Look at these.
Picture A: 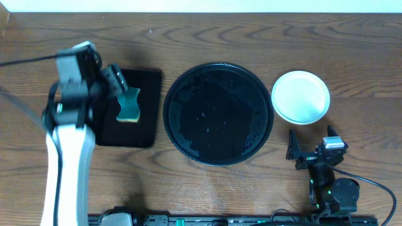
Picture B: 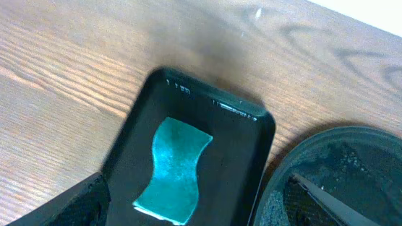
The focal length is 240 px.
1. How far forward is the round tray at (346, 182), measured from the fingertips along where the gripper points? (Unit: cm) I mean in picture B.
19.0 centimeters.
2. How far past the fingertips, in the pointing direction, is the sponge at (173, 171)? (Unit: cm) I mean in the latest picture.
15.2 centimeters.
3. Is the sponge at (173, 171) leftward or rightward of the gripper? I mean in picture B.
Left.
